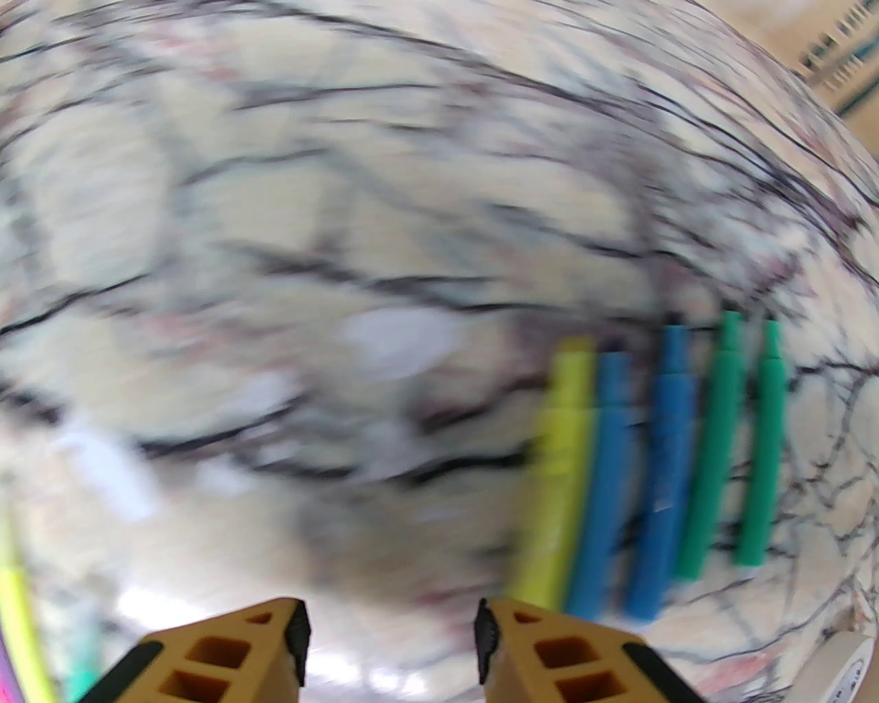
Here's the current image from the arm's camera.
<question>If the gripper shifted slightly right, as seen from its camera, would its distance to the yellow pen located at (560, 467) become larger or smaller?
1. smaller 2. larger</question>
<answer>1.</answer>
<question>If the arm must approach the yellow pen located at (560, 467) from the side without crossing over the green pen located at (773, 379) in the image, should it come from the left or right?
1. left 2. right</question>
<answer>1.</answer>
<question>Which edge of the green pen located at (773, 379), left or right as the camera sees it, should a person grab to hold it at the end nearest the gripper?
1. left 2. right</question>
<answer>1.</answer>
